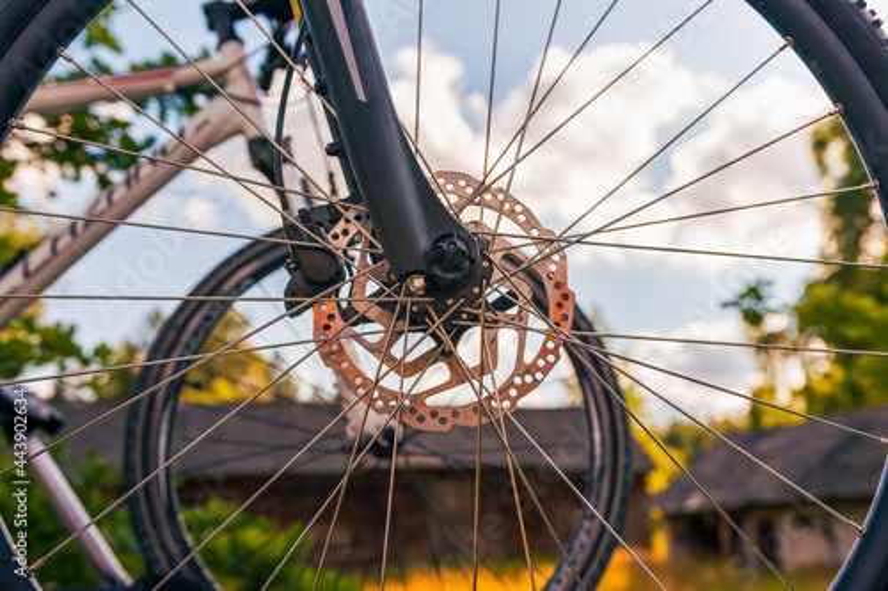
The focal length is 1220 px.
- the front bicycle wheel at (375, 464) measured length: 68 cm
